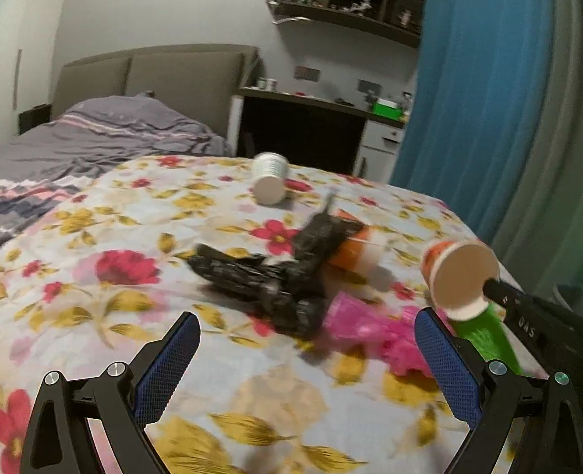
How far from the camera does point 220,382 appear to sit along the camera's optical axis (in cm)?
16.3

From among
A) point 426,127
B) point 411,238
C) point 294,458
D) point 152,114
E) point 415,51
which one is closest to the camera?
point 294,458

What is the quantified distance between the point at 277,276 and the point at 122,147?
1166mm

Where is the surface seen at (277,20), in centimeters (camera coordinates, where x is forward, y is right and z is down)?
(141.3, -12.3, -151.4)

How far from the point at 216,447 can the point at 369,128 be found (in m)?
1.466

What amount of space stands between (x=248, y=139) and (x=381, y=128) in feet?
2.645

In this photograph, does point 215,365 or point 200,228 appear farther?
point 200,228

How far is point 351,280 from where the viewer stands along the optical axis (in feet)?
0.954

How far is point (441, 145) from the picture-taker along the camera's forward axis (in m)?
0.919

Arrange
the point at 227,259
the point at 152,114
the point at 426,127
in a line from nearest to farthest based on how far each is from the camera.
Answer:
1. the point at 227,259
2. the point at 426,127
3. the point at 152,114

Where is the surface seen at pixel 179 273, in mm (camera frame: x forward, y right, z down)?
(252, -113, 36)

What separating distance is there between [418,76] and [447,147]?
54.3 cm

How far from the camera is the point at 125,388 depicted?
0.192ft

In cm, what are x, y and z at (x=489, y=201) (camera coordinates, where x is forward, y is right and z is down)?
(59.2, 55.2, -10.3)

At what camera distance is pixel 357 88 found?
170.2 cm

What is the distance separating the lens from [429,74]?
1006mm

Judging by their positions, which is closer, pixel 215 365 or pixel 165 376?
pixel 165 376

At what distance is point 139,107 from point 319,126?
1.113 metres

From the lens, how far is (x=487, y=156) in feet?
2.057

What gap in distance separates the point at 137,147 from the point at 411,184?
1.289m

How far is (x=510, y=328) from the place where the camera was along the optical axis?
0.390ft

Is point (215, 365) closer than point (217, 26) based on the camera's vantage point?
Yes

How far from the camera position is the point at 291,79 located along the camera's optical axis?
5.538ft
